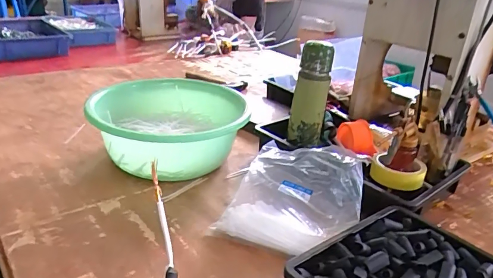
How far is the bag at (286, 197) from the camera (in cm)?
66.1
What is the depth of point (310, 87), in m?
0.761
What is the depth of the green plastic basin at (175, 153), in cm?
82.9
